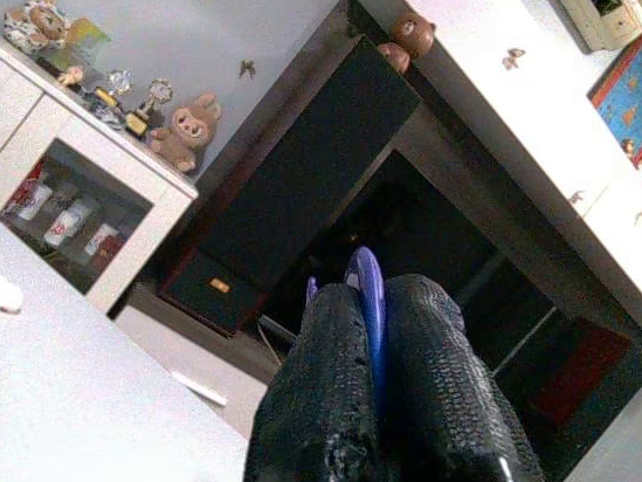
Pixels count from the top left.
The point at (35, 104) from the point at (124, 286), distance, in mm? 423
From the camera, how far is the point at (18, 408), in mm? 393
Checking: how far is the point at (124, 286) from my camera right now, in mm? 1104
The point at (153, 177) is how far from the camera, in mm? 1075
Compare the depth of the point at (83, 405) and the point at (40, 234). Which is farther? point at (40, 234)
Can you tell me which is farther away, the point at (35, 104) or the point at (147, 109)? point at (147, 109)
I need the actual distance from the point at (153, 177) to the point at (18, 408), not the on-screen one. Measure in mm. 749
